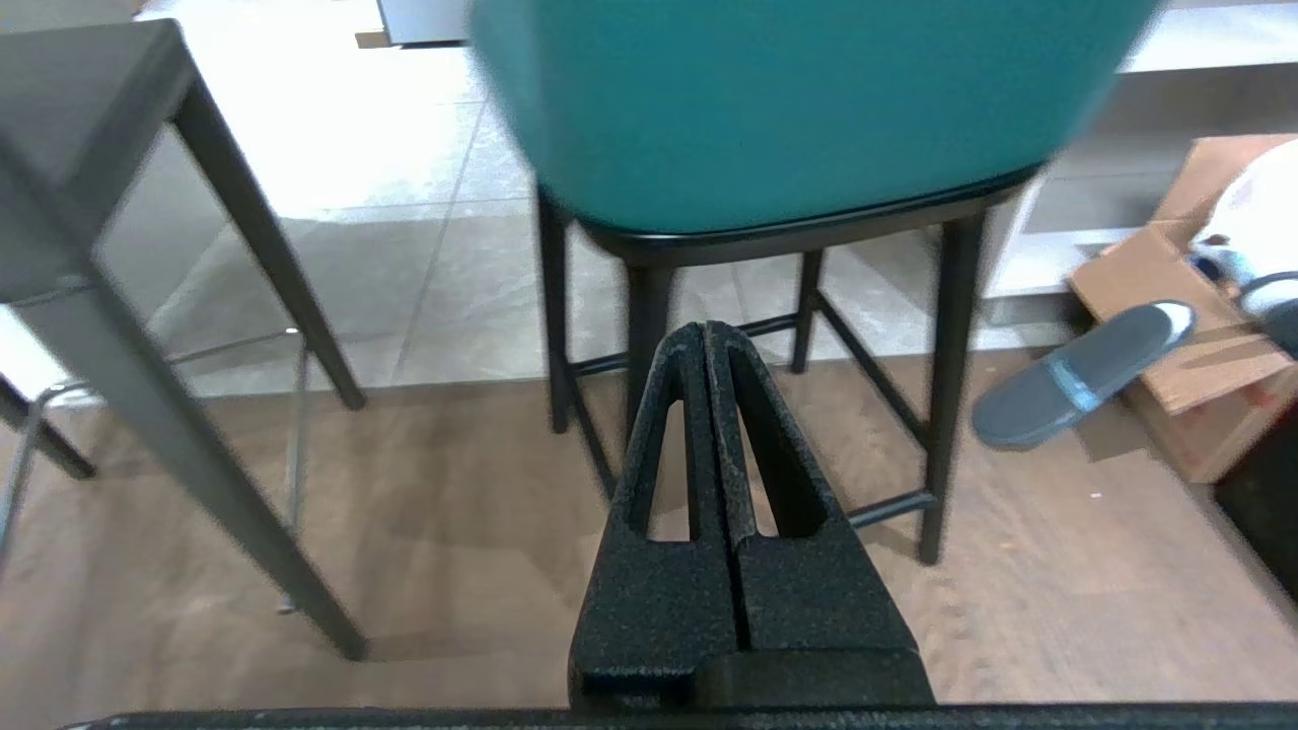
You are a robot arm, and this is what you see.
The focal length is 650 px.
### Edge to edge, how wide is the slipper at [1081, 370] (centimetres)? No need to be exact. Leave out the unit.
10

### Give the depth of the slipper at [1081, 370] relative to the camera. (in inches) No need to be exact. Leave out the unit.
34

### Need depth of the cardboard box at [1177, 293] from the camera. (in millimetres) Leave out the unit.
854

